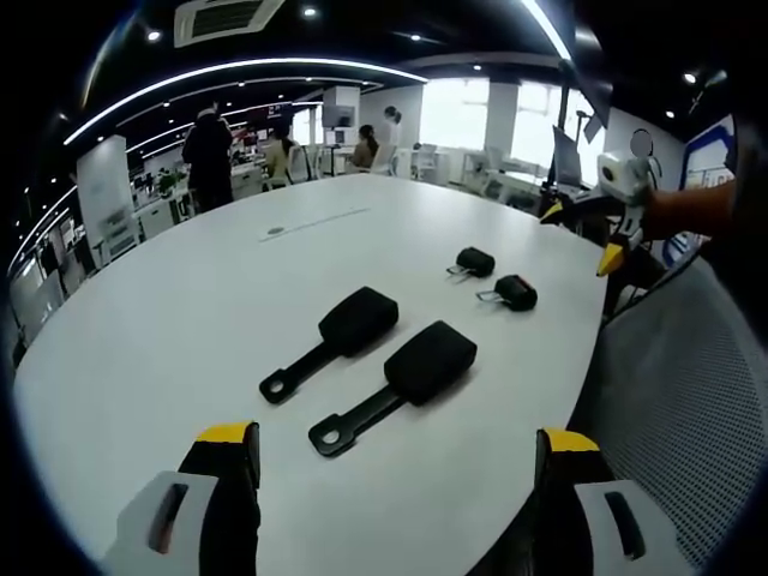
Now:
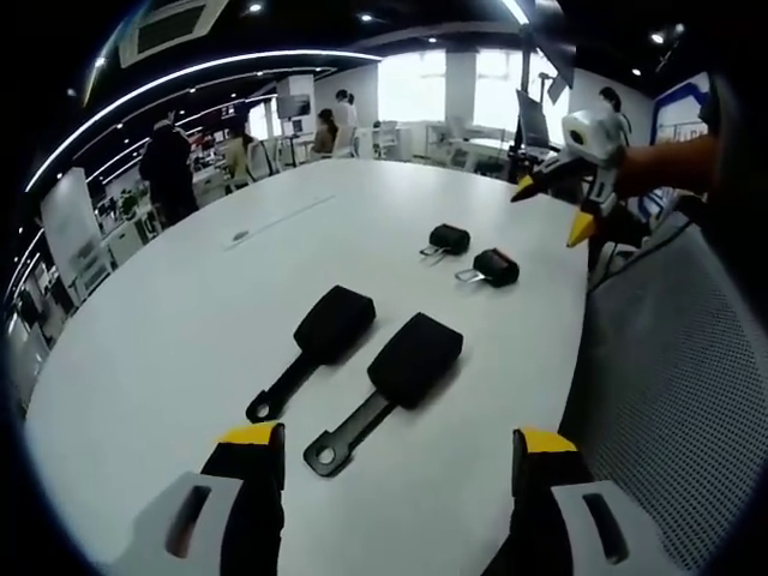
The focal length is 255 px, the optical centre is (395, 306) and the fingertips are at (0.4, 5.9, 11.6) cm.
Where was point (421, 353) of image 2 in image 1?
[436, 356]
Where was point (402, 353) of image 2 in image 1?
[418, 354]
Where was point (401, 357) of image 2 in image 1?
[417, 357]
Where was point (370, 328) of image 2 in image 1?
[391, 329]
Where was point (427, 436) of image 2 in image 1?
[434, 431]
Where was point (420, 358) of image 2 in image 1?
[435, 359]
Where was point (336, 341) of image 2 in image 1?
[357, 336]
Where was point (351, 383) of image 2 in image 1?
[365, 375]
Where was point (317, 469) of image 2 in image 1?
[320, 448]
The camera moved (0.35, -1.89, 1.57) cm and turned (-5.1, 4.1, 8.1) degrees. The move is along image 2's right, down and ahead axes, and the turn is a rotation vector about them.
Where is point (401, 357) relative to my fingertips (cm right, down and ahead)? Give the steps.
Match in image 1: (417, 357)
Lens distortion: small
Corrected for the turn = (417, 357) rotated by (5.1, -4.1, -8.1) degrees = (404, 331)
Parallax in y = 331 - 357 = -26 px
Pixels from centre = 331 - 306 = 25 px
Depth = (focal length × move down - pixels from centre × move ahead) / parallax = (255 × (-1.89) - 25 × 1.57) / (-26) = (-481.95 - 39.25) / (-26) = -521.2 / (-26) = 20.0 cm
Right of the camera = (x - centre x) × depth / focal length = (401 - 395) × 20.0 / 255 = 0.5 cm
Down from the camera = (y - centre y) × depth / focal length = (357 - 306) × 20.0 / 255 = 4.0 cm
Offset = (right, down, depth) - fingertips = (0.5, 4.0, 20.0) - (0.4, 5.9, 11.6) = (0.1, -1.9, 8.4) cm
Would the fingertips close on that exact spot? no
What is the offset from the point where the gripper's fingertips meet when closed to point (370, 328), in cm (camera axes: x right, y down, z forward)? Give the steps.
Match in image 1: (391, 329)
Lens distortion: small
Corrected for the turn = (391, 329) rotated by (5.1, -4.1, -8.1) degrees = (374, 308)
Parallax in y = 308 - 328 = -20 px
Pixels from centre = 308 - 306 = 2 px
Depth = (focal length × move down - pixels from centre × move ahead) / parallax = (255 × (-1.89) - 2 × 1.57) / (-20) = (-481.95 - 3.14) / (-20) = -485.09 / (-20) = 24.3 cm
Right of the camera = (x - centre x) × depth / focal length = (370 - 395) × 24.3 / 255 = -2.4 cm
Down from the camera = (y - centre y) × depth / focal length = (328 - 306) × 24.3 / 255 = 2.1 cm
Offset = (right, down, depth) - fingertips = (-2.4, 2.1, 24.3) - (0.4, 5.9, 11.6) = (-2.8, -3.8, 12.7) cm
Would the fingertips close on that exact spot? no
